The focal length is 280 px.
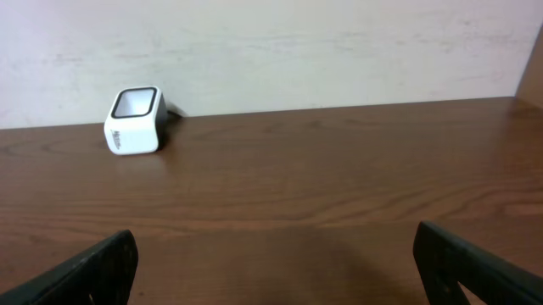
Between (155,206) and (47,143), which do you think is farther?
(47,143)

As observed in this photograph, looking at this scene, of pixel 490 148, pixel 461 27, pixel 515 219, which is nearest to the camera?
pixel 515 219

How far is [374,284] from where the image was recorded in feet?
0.813

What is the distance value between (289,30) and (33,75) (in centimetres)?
53.6

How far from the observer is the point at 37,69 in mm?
559

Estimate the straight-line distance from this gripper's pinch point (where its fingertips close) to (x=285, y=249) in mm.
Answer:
206

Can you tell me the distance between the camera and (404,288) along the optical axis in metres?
0.243

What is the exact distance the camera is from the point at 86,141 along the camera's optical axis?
1.781 feet

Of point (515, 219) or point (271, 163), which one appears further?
point (271, 163)

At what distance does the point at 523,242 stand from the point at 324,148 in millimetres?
263

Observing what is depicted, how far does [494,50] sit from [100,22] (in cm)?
77.2

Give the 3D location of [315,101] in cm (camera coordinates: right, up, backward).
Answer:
(10.0, 10.9, -59.8)

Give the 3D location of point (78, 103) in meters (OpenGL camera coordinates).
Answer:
(-0.417, 0.104, -0.597)

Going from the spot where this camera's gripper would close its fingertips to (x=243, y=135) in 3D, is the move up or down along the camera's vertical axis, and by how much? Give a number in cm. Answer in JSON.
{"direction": "up", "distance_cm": 6.5}

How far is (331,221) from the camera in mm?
317

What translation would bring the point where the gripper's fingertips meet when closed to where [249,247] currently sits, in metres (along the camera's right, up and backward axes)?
(-0.021, -0.068, -0.198)

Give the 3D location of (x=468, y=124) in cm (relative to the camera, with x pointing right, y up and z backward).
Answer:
(36.5, 4.8, -49.8)

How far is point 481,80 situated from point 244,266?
2.039ft

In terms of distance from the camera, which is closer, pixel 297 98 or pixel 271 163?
pixel 271 163

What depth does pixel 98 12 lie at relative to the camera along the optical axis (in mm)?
507

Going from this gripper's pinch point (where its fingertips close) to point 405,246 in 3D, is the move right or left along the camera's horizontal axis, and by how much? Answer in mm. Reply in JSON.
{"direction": "right", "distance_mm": 141}

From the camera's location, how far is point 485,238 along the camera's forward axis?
28.2cm

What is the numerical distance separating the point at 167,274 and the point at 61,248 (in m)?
0.142

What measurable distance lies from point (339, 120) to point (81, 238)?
45.6 cm

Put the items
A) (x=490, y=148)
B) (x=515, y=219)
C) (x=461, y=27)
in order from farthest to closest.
1. (x=461, y=27)
2. (x=490, y=148)
3. (x=515, y=219)

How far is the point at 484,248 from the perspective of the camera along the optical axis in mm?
272

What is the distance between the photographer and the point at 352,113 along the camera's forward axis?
570mm
